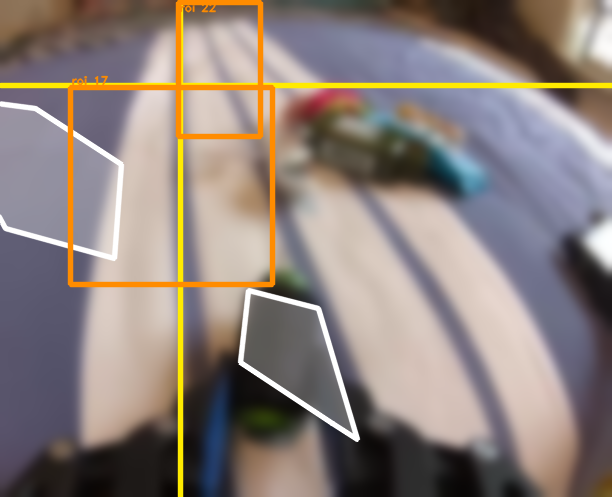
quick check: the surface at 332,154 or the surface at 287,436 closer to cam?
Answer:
The surface at 287,436 sits closer.
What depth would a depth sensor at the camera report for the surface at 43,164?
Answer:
Maybe 20.8cm.
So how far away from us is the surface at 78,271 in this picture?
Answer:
Roughly 14.2cm from the viewpoint.
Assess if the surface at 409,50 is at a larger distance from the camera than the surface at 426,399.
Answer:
Yes.
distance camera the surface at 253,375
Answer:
Depth: 9.7cm.
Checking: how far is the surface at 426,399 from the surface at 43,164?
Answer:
About 29.1cm, straight-line.
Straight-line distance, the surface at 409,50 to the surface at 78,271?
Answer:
Straight line: 70.7cm.
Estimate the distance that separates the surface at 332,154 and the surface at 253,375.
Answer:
They're about 15.7cm apart.
